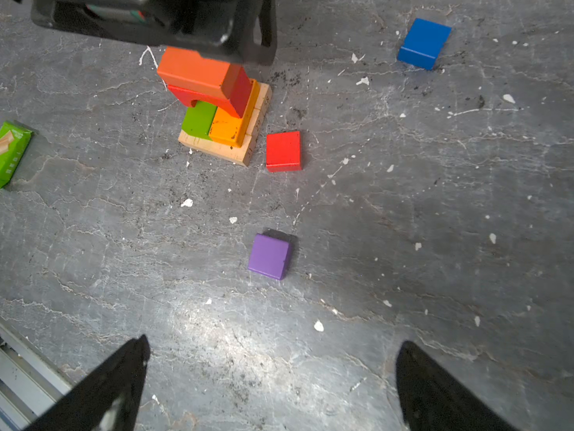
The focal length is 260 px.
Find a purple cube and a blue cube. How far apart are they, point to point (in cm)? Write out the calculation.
Purple cube: at (270, 252), depth ~ 21.7 cm
Blue cube: at (426, 37), depth ~ 21.8 cm
Difference across the image ~ 21.2 cm
Depth difference = 21.8 - 21.7 = 0.1 cm
Straight-line distance = sqrt(difference across the image**2 + depth difference**2) = sqrt(21.2**2 + 0.1**2) = 21.2 cm
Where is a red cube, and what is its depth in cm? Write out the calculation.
Position in the image: (283, 143)
Edges: (282, 133), (284, 171)
Size in pixels = sqrt((284 - 282)**2 + (171 - 133)**2) = 38 px
Physical size ~ 3.2 cm
Distance = focal length * physical size / size in pixels = 260 * 3.2 / 38 = 21.9 cm
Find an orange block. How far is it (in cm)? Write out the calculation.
Position in the image: (207, 76)
Edges: (159, 62), (235, 82)
Size in pixels = sqrt((235 - 159)**2 + (82 - 62)**2) = 79 px
Physical size ~ 6.3 cm
Distance = focal length * physical size / size in pixels = 260 * 6.3 / 79 = 20.7 cm
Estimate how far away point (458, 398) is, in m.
0.065
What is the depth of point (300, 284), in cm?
22.1
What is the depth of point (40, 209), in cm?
31.0
